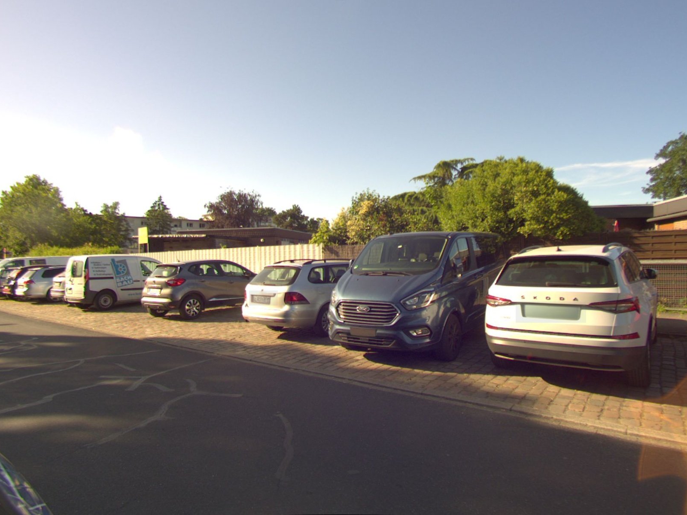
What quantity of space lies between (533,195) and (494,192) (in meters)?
1.33

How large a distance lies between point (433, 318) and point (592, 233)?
6.86 m

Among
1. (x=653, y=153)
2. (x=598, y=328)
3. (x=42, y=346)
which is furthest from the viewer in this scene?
(x=653, y=153)

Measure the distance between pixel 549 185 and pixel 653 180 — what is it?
217ft

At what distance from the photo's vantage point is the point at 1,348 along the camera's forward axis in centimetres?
781

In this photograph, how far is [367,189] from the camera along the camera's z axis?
1628cm

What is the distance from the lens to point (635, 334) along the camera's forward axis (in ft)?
14.6

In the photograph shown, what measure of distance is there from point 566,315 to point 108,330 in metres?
9.63

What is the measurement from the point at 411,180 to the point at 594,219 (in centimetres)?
1029

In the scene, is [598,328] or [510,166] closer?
[598,328]

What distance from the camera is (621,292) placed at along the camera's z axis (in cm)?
449

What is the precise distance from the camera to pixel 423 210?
17846mm

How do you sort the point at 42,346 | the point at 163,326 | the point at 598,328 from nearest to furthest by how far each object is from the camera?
the point at 598,328, the point at 42,346, the point at 163,326

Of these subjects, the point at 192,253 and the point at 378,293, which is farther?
the point at 192,253

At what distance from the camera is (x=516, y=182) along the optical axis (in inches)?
446

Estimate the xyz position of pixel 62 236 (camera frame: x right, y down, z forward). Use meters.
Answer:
(-32.23, -2.40, 49.05)

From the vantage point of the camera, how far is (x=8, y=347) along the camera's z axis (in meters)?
7.84

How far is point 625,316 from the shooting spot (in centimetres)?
449

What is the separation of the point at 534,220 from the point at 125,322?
11204 mm

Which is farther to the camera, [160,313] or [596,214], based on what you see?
[160,313]

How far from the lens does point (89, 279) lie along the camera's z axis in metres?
13.6

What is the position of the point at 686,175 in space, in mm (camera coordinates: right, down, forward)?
(45596, -10617, 57021)

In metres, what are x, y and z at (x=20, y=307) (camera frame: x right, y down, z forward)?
(-12.63, 1.90, 16.72)
